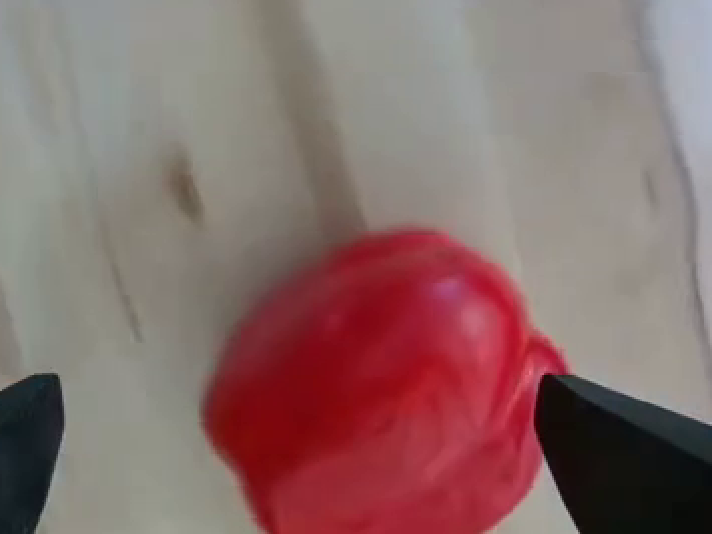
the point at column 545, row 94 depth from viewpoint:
208 mm
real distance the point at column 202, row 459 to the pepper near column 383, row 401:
77 mm
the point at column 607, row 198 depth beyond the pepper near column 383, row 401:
59 mm
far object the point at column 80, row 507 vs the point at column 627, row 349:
the point at column 627, row 349
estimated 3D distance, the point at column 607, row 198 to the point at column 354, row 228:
81 mm
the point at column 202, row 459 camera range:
202 mm
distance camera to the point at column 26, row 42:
172 mm
